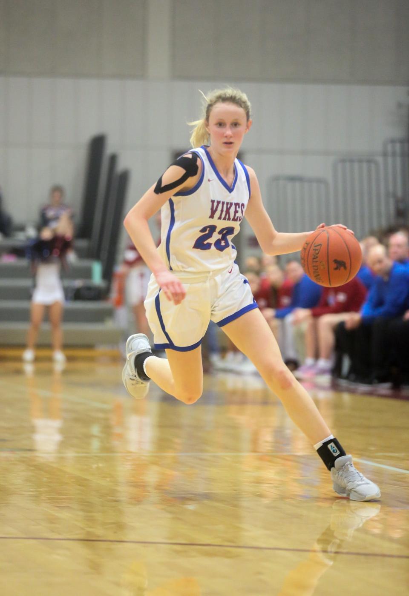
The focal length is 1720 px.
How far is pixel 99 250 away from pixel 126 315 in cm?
127

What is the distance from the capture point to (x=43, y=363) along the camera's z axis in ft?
67.3

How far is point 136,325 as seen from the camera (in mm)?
24703

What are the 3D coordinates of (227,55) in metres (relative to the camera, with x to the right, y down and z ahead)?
(0.38, -4.06, 28.84)

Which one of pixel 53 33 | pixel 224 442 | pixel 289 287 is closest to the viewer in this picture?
pixel 224 442

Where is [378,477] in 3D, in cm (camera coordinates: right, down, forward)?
(69, 71, 685)

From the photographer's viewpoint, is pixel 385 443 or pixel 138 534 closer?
pixel 138 534

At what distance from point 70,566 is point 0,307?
20.5m

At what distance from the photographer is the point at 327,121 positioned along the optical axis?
2939 centimetres

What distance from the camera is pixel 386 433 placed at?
9.53m

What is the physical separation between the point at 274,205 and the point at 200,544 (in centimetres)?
2326

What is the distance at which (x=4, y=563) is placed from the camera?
4.34 metres

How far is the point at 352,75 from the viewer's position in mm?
29281

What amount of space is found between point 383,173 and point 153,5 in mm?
4708

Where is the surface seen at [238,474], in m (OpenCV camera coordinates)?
(0.14, 0.72, 6.98)

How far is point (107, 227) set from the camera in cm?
2764

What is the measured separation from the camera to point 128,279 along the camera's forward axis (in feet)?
77.6

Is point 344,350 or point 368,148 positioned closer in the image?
point 344,350

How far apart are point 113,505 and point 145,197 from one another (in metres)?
1.13

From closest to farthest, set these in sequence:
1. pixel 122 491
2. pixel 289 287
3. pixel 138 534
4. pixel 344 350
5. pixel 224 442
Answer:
1. pixel 138 534
2. pixel 122 491
3. pixel 224 442
4. pixel 344 350
5. pixel 289 287

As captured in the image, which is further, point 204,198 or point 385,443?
point 385,443

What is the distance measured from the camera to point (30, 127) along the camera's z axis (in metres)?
28.5

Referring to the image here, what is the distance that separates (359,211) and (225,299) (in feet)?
71.4
